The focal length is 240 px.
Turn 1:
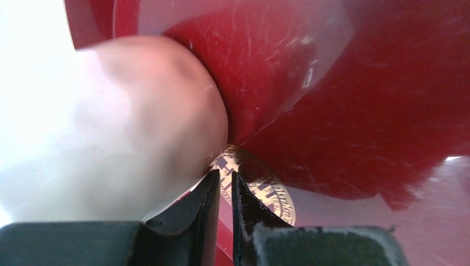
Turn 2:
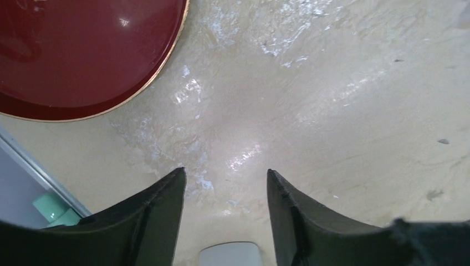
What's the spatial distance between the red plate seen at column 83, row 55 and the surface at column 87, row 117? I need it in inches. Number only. 2.5
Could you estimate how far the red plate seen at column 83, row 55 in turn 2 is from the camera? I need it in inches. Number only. 9.7
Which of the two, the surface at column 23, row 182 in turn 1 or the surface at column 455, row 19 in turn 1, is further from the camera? surface at column 23, row 182 in turn 1
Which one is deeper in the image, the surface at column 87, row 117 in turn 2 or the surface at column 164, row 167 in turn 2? surface at column 164, row 167 in turn 2
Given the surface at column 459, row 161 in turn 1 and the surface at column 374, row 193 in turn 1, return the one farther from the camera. surface at column 374, row 193 in turn 1
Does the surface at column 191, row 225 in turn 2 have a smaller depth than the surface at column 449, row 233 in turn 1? nope
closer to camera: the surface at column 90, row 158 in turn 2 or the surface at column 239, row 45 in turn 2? surface at column 239, row 45 in turn 2
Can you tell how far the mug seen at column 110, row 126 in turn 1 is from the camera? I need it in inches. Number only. 3.5
